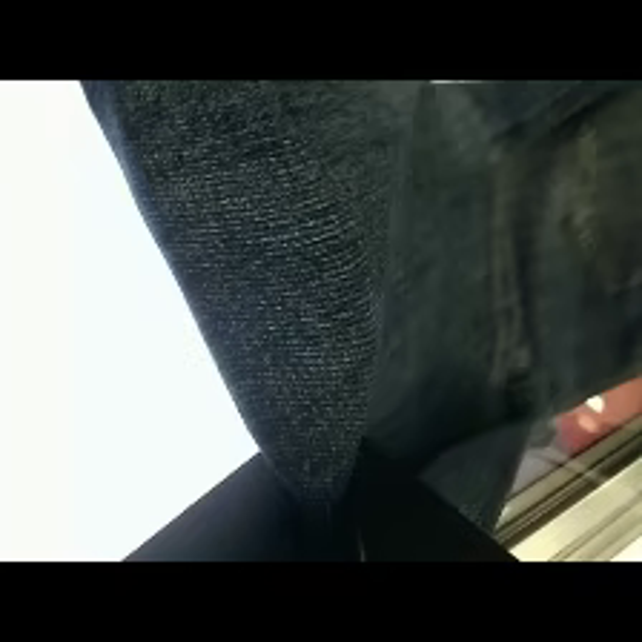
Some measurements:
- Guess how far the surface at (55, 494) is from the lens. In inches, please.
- The range from the camera to the surface at (55, 494) is 12 in.
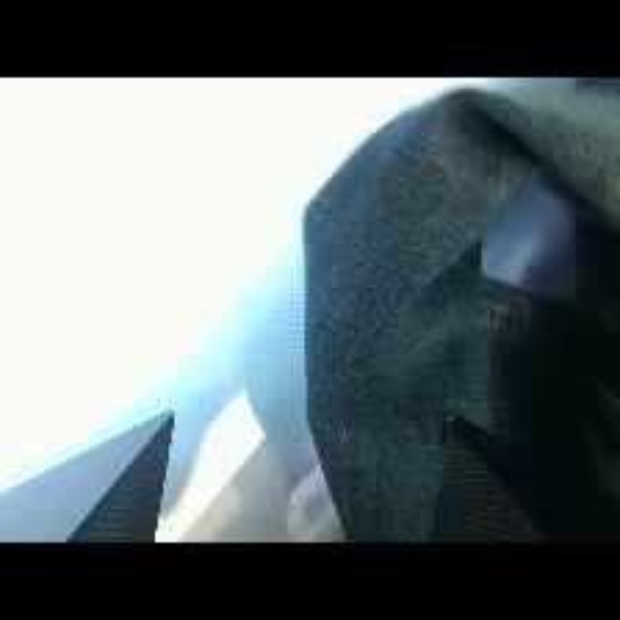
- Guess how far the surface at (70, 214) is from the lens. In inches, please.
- The range from the camera to the surface at (70, 214) is 7 in.
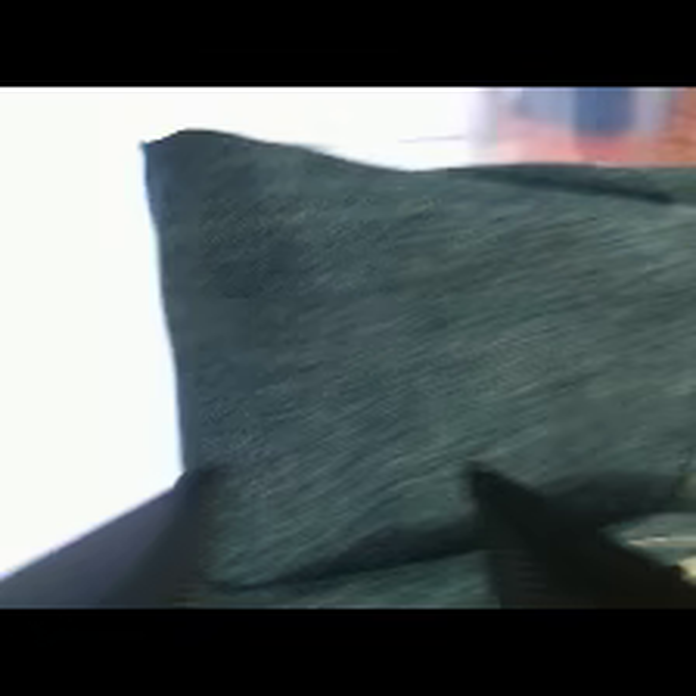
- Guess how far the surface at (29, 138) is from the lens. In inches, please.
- The range from the camera to the surface at (29, 138) is 8 in.
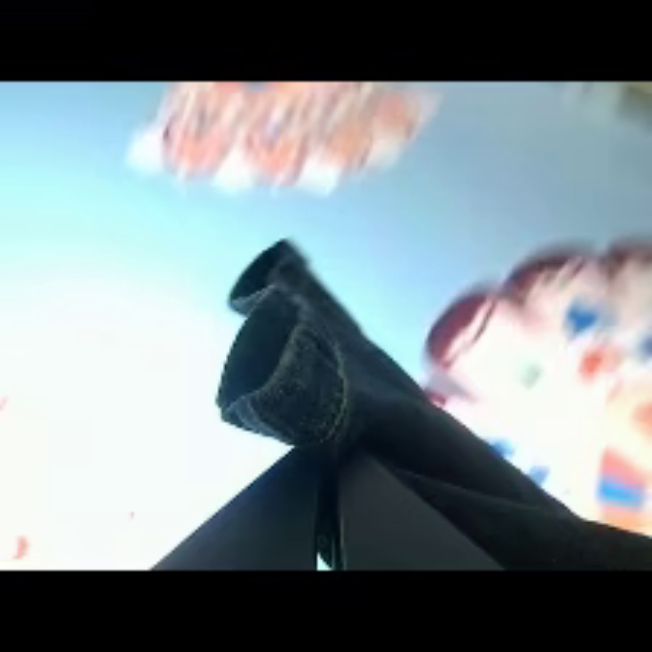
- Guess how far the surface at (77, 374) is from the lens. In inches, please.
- The range from the camera to the surface at (77, 374) is 19 in.
